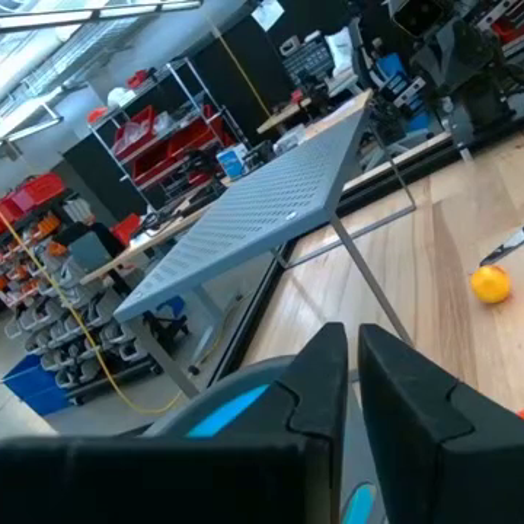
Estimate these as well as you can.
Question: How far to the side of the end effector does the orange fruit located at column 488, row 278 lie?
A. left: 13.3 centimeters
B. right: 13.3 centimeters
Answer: B.

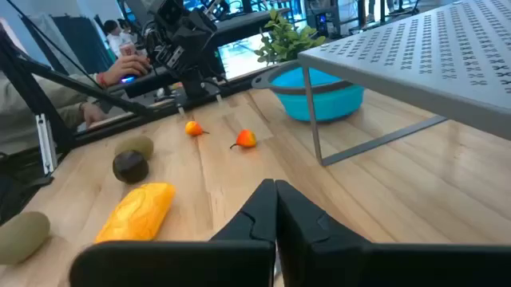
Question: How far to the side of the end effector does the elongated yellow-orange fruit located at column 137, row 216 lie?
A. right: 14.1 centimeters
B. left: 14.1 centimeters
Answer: B.

